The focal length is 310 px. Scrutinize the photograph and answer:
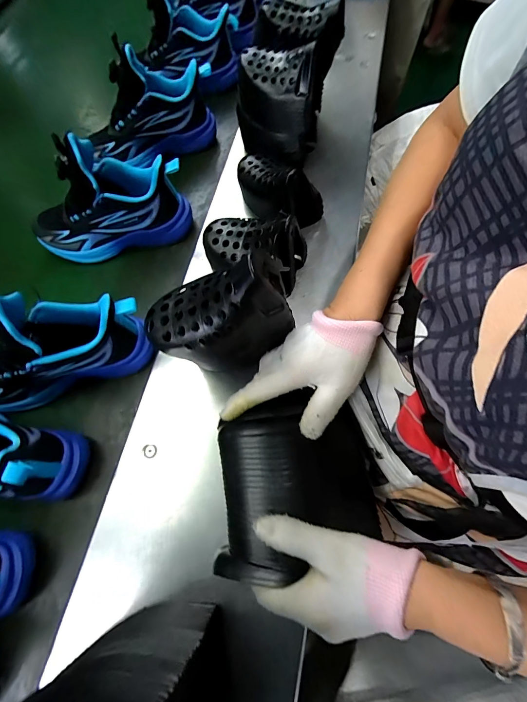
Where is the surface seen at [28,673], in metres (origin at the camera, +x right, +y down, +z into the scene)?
(-0.241, 0.331, 0.318)

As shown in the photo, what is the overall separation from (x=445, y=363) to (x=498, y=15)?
274mm

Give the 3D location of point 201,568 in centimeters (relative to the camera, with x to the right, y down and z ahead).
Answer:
(-6.4, 22.5, 32.0)

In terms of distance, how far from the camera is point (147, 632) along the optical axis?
257mm

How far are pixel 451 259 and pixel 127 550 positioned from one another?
1.359ft

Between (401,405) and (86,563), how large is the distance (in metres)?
0.38

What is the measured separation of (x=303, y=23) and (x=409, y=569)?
653 mm

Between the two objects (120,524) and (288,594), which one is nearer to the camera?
(288,594)

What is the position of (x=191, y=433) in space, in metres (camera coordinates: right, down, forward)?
(-0.086, 0.098, 0.368)

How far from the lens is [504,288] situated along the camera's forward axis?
15.3 cm

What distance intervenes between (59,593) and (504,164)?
53.3 cm

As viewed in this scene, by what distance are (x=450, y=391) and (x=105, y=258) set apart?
20.45 inches

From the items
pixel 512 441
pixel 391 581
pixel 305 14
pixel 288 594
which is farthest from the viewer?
pixel 305 14

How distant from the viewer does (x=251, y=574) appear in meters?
0.25

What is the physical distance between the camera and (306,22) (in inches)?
17.10

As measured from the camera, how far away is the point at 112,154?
0.55 m

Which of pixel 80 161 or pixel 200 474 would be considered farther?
pixel 80 161

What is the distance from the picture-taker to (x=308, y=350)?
266mm

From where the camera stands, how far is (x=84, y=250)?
489mm

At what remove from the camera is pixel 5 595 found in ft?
1.03

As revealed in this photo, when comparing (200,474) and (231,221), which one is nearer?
(200,474)

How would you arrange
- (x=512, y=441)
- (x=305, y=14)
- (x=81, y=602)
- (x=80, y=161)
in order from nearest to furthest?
(x=512, y=441) → (x=81, y=602) → (x=80, y=161) → (x=305, y=14)

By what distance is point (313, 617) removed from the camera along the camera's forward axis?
221 mm
